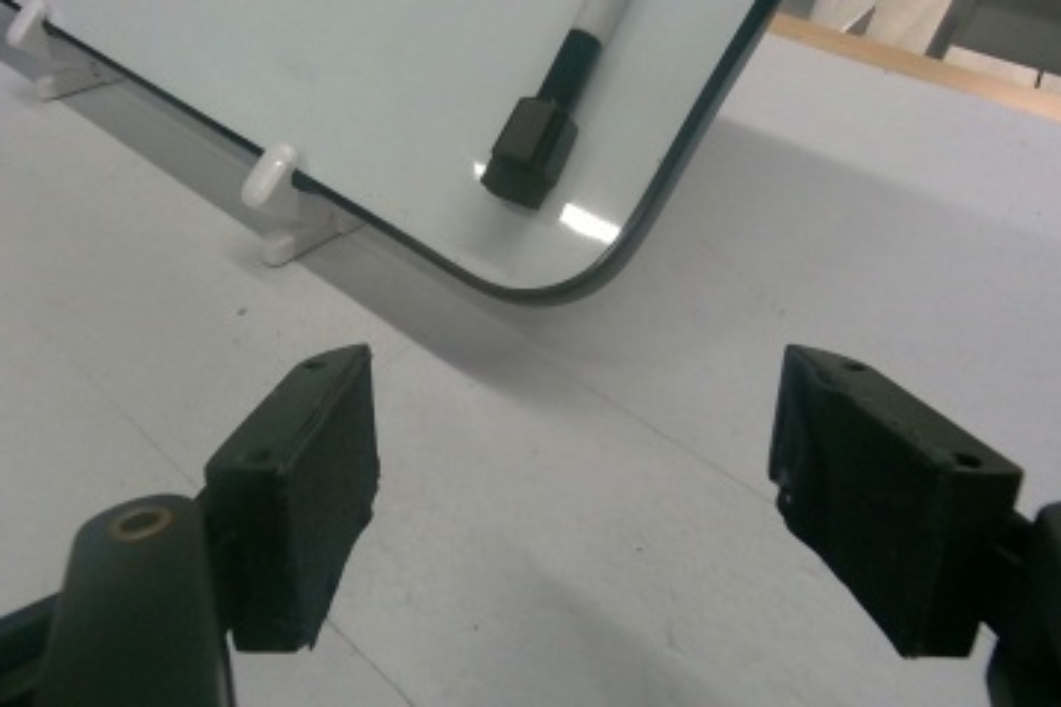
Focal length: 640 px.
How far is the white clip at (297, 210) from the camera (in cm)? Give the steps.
Physical span ≈ 3.5 cm
Edges: (268, 149), (314, 244)
Span in the image = √((314 - 268)² + (244 - 149)²) = 106 px
Depth = focal length · physical span / span in the image = 640 · 3.5 / 106 = 21.1 cm
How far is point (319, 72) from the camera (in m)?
0.20
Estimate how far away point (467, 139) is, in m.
0.18
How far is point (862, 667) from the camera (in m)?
0.14
